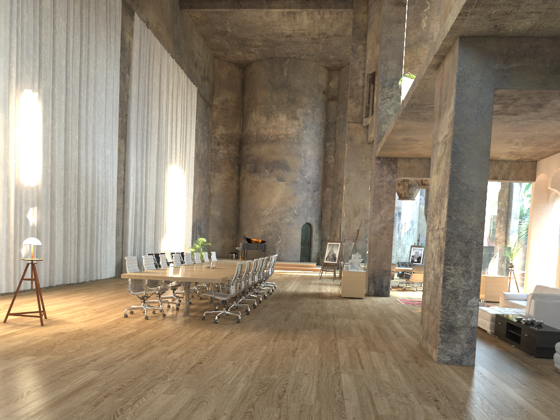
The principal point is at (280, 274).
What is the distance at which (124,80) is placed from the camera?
15539 mm

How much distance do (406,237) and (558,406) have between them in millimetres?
23344

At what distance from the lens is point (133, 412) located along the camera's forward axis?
3.75 metres

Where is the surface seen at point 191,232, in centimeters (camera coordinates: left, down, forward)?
(436, -209, 2373)

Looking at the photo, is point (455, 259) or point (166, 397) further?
point (455, 259)

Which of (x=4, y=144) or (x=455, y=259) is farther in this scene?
(x=4, y=144)

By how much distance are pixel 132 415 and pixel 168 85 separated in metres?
17.9

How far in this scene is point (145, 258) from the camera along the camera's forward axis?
902 cm

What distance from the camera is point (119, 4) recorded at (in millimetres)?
14553

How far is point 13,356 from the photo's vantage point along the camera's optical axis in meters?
5.25

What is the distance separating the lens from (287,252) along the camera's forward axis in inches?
1069

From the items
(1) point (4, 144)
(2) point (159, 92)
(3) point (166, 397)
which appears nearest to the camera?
(3) point (166, 397)

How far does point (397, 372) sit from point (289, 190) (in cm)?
2238

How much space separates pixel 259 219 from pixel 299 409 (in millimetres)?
23732

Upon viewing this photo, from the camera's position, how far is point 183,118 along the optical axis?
21.3m

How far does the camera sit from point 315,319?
29.1 feet

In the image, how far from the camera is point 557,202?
89.3ft

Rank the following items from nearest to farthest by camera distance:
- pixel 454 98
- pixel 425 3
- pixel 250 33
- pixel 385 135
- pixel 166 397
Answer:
1. pixel 166 397
2. pixel 454 98
3. pixel 385 135
4. pixel 425 3
5. pixel 250 33

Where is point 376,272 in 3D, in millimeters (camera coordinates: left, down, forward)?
(-2695, -66, 13420)

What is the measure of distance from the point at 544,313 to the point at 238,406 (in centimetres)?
613

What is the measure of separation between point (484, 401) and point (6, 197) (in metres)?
9.75

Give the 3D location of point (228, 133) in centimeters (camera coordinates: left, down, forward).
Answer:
(299, -817, 2780)

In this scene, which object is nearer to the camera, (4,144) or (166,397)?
(166,397)
